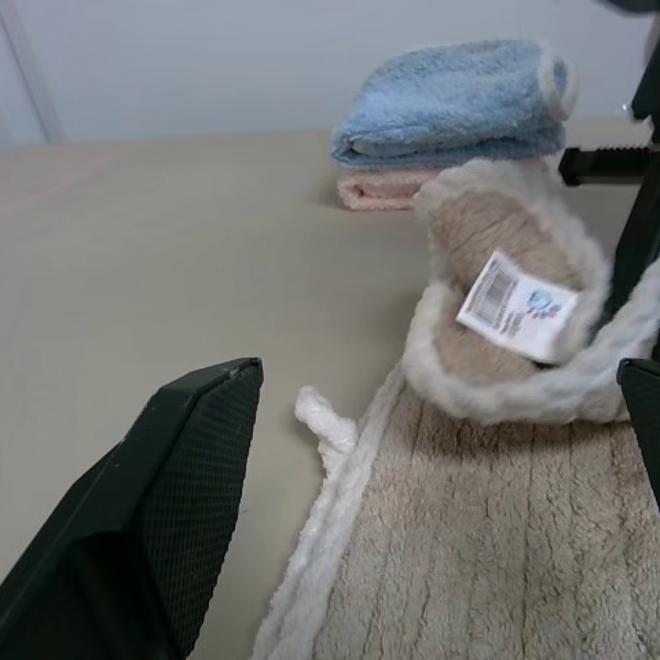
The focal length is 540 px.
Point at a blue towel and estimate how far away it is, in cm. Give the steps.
Location: (453, 101)
Edges: (348, 116), (575, 92)
Size in pixels = sqrt((575 - 348)^2 + (116 - 92)^2) = 228 px
True size ≈ 14.8 cm
Depth = focal length * true size / size in pixels = 540 * 14.8 / 228 = 35.1 cm
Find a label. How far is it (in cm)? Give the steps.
Location: (517, 307)
Edges: (473, 283), (560, 332)
Size in pixels = sqrt((560 - 473)^2 + (332 - 283)^2) = 100 px
True size ≈ 3.0 cm
Depth = focal length * true size / size in pixels = 540 * 3.0 / 100 = 16.2 cm
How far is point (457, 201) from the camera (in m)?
0.18
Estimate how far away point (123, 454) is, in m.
0.07
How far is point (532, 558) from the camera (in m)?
0.14
